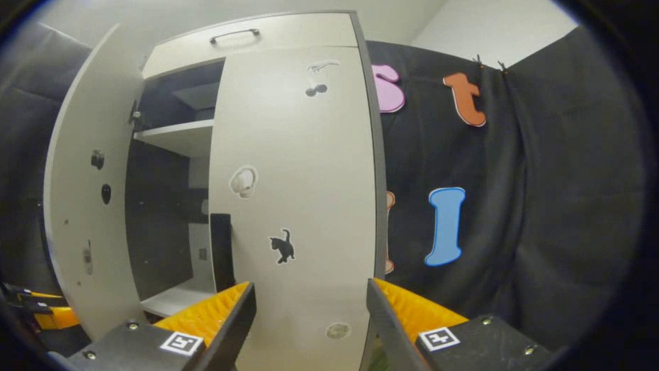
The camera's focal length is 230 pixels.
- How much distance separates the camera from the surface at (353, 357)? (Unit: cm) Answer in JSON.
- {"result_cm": 31.0}
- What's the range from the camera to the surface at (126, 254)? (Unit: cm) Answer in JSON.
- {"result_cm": 31.7}
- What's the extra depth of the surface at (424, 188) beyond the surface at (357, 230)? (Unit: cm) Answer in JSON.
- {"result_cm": 39.4}
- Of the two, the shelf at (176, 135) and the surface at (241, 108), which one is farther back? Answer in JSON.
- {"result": "shelf at (176, 135)"}
